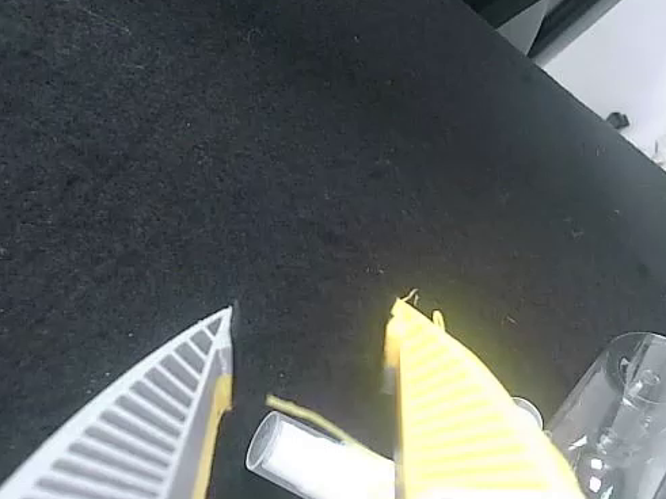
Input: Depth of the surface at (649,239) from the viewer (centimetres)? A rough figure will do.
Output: ~36 cm
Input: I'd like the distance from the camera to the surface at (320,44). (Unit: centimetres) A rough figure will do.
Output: ~29 cm
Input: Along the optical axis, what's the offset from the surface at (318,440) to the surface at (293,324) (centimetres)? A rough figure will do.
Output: ~3 cm
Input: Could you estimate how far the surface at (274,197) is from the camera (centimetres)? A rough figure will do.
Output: ~24 cm
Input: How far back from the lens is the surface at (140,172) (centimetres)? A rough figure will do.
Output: ~21 cm
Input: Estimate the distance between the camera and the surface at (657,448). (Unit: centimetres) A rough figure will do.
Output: ~23 cm
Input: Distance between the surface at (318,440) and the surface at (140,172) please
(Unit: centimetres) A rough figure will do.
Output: ~11 cm
